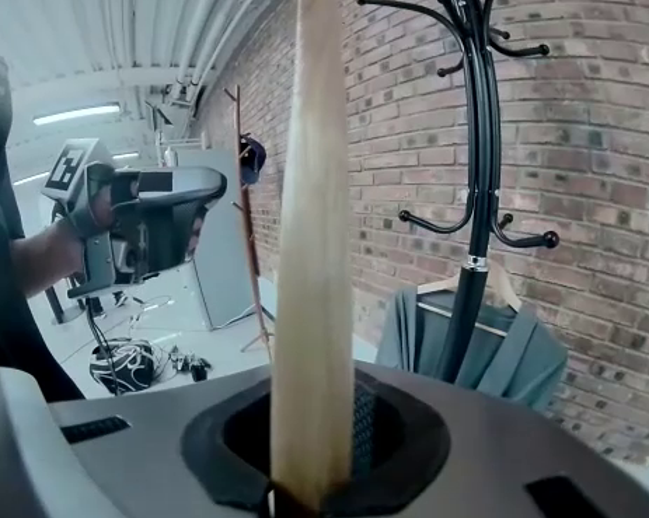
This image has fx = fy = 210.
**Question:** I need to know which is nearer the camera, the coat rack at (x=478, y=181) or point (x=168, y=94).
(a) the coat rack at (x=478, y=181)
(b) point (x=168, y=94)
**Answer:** (a)

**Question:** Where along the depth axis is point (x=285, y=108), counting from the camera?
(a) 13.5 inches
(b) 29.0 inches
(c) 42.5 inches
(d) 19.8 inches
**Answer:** (c)

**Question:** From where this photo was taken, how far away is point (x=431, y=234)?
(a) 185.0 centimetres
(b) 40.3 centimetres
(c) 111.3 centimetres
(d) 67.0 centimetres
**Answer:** (d)

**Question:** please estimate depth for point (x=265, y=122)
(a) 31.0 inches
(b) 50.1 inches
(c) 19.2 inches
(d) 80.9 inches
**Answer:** (b)

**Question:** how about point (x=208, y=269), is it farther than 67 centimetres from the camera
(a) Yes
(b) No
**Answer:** (a)

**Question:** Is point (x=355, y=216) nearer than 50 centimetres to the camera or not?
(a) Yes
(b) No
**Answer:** (b)

